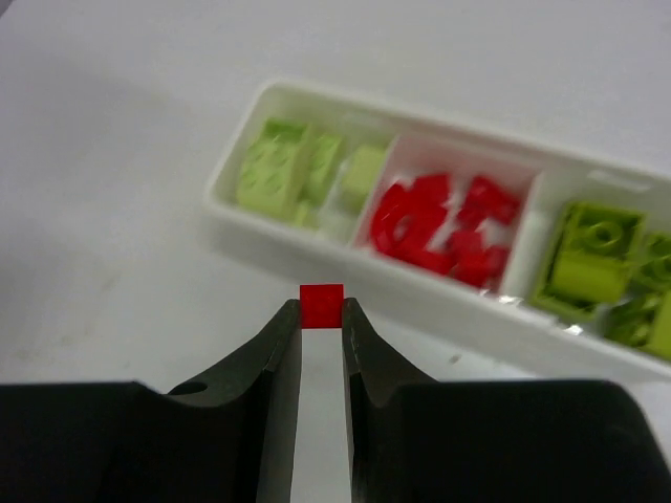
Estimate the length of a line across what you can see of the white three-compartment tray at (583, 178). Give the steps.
Physical size ≈ 12.2 cm
Edge pixels: (425, 331), (478, 129)
Size in pixels = √((478 - 425)² + (331 - 129)²) = 209 px
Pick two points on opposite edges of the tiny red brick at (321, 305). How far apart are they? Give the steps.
Physical size ≈ 1.6 cm
Edge pixels: (321, 284), (321, 328)
Size in pixels = 328 - 284 = 44 px
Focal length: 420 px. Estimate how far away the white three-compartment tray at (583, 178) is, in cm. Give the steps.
Depth = focal length · physical size / size in pixels = 420 · 12.2 / 209 = 24.5 cm
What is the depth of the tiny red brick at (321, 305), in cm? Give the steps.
Depth = focal length · physical size / size in pixels = 420 · 1.6 / 44 = 15.3 cm
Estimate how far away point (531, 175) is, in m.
0.238
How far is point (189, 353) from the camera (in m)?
0.278
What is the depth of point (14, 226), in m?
0.336
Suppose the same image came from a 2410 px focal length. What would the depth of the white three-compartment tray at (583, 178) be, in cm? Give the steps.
Depth = focal length · physical size / size in pixels = 2410 · 12.2 / 209 = 140.7 cm
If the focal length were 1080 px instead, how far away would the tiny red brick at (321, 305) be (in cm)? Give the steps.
Depth = focal length · physical size / size in pixels = 1080 · 1.6 / 44 = 39.3 cm
